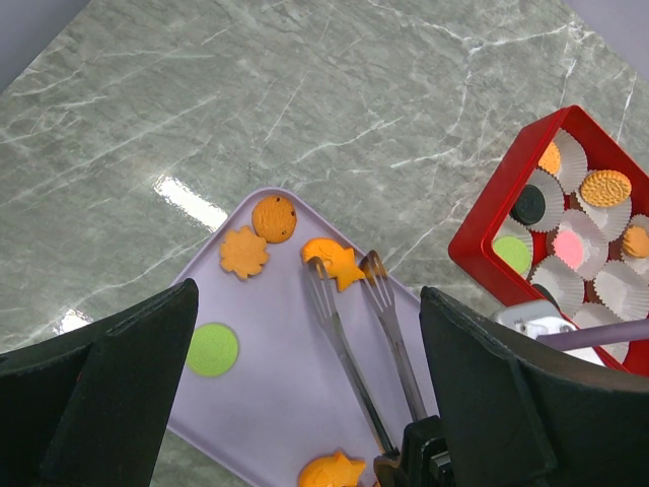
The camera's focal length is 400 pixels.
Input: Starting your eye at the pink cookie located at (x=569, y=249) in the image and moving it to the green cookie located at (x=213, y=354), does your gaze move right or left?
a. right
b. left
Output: b
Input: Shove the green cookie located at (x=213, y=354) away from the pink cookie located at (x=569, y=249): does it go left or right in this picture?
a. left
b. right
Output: a
